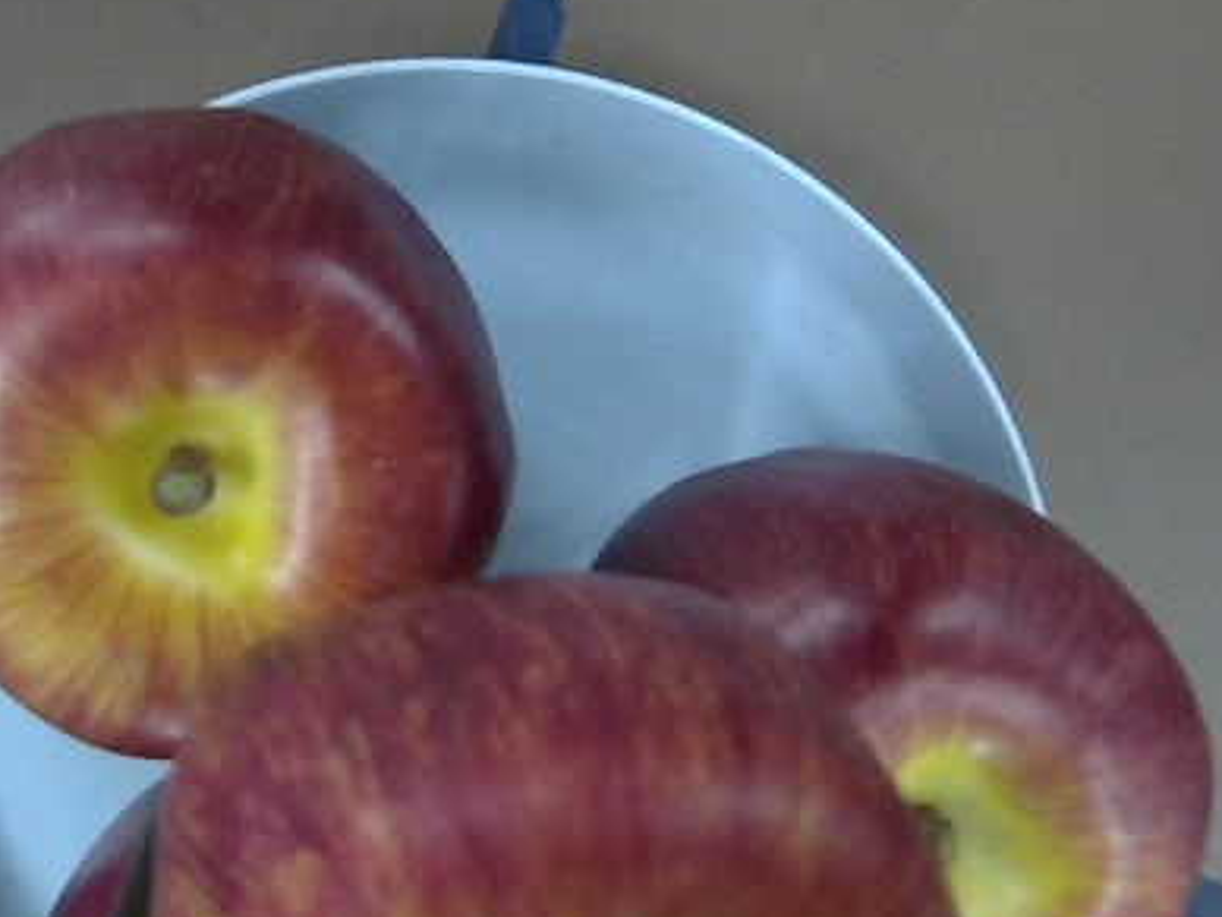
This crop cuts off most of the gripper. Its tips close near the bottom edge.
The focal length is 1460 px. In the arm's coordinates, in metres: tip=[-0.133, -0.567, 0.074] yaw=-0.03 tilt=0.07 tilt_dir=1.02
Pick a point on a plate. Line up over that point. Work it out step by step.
Plate: pixel (716, 275)
Where the gripper would land: (467, 703)
Offset right in the picture ~ 0.037 m
Offset up in the picture ~ 0.067 m
Picture right, in the arm's axes = (cos(yaw), sin(yaw)) = (cos(-0.03), sin(-0.03)) = (1.000, -0.030)
Picture up, in the arm's axes = (-sin(yaw), cos(yaw)) = (0.030, 1.000)
Move = offset right * picture right + offset up * picture up = 0.037 * (1.000, -0.030) + 0.067 * (0.030, 1.000) = (0.039, 0.066) m
Goal = tip + move = (-0.133, -0.567) + (0.039, 0.066) = (-0.094, -0.501) m
Distance to move = sqrt(0.039**2 + 0.066**2) = 0.077 m
Lined up before moving (within 0.02 m)? 0.077 >= 0.02, so no
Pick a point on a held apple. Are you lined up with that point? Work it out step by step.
Held apple: pixel (562, 861)
Where the gripper would land: (467, 703)
Offset right in the picture ~ -0.002 m
Offset up in the picture ~ 0.024 m, after correcting for the viewing angle (in raw pixels, the point is below the landing spot)
Picture right, in the arm's axes = (cos(yaw), sin(yaw)) = (cos(-0.03), sin(-0.03)) = (1.000, -0.030)
Picture up, in the arm's axes = (-sin(yaw), cos(yaw)) = (0.030, 1.000)
Move = offset right * picture right + offset up * picture up = -0.002 * (1.000, -0.030) + 0.024 * (0.030, 1.000) = (-0.001, 0.024) m
Goal = tip + move = (-0.133, -0.567) + (-0.001, 0.024) = (-0.134, -0.543) m
Distance to move = sqrt((-0.001)**2 + 0.024**2) = 0.024 m
Lined up (within 0.02 m)? 0.024 >= 0.02, so no
